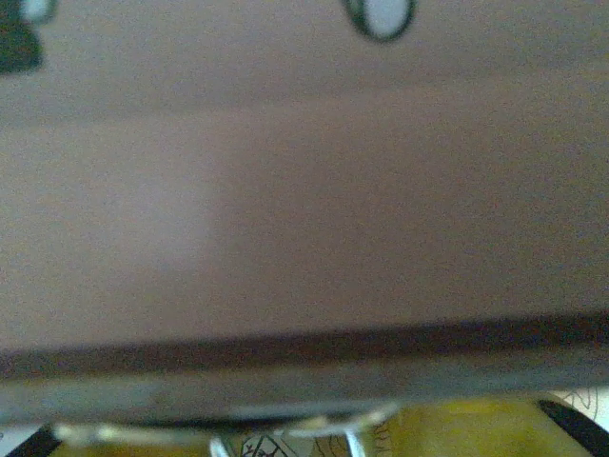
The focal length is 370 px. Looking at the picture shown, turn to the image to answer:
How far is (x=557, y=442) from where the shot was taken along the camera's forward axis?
53mm

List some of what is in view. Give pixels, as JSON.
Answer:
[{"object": "box", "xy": [304, 190]}]

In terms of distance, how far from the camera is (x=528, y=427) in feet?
0.188

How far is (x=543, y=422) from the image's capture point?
58 millimetres
